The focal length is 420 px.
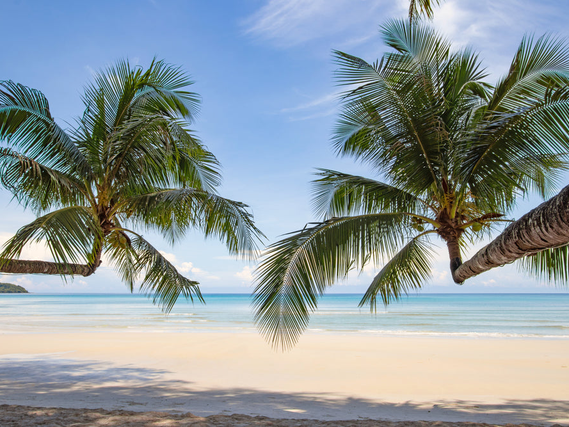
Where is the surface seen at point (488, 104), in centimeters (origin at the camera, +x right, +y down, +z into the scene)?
(262, -140, 549)

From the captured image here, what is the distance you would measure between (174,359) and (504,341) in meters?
11.2

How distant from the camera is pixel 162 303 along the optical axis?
7.06m

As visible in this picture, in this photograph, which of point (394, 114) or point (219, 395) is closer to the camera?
point (394, 114)

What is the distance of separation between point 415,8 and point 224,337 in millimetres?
13131

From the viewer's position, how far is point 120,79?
6.41 m

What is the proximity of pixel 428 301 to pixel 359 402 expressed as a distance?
4486cm

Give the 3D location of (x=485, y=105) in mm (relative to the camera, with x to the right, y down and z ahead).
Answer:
(2590, -1386, 5489)

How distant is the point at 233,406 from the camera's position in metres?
5.66

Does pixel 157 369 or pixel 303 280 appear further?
pixel 157 369

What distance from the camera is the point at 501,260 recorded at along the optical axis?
398 cm

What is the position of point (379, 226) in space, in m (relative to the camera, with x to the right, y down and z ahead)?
(1.16, 0.16, 5.15)

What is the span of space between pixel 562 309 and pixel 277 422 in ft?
112

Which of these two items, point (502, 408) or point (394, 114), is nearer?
point (394, 114)

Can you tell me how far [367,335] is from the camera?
16.5m

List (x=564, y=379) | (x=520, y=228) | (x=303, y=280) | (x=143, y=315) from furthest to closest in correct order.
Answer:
(x=143, y=315)
(x=564, y=379)
(x=303, y=280)
(x=520, y=228)

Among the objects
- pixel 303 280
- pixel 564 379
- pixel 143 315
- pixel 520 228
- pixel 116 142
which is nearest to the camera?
pixel 520 228

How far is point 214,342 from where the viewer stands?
13.8 meters

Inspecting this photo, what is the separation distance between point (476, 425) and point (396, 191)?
9.13 ft

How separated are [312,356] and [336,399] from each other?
4.37 metres

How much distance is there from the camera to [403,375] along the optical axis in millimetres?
8375

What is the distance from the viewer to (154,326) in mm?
20303

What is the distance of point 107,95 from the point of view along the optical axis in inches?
252
